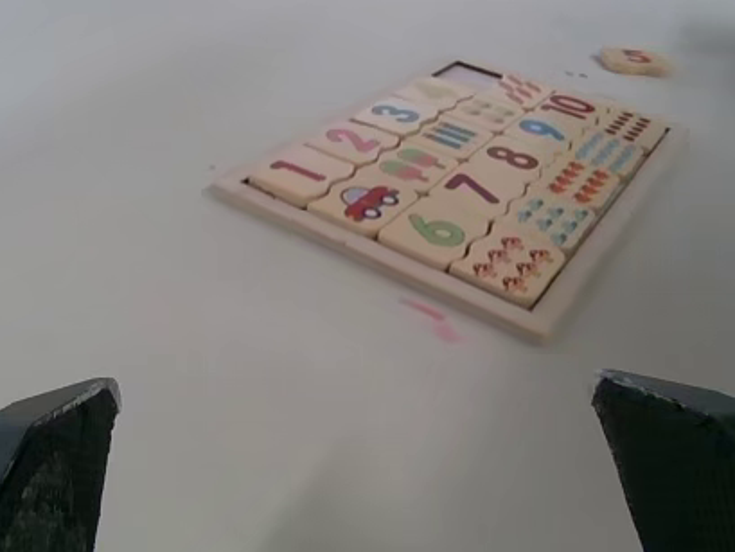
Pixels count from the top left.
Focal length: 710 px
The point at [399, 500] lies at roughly 15.6 centimeters from the camera.
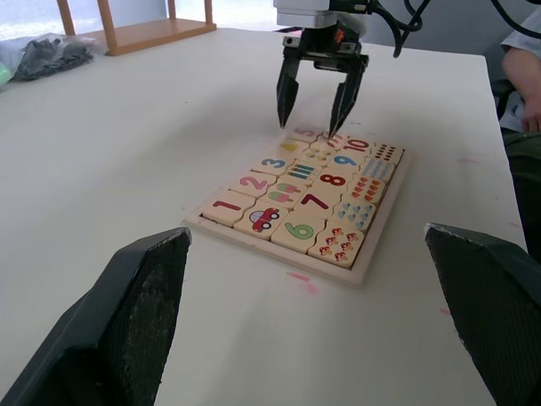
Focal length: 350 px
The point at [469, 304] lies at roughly 7.9 centimeters from the camera.
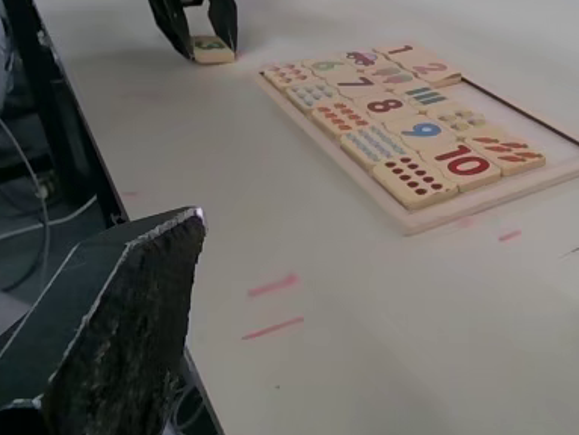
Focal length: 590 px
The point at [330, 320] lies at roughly 20.9 centimeters from the camera.
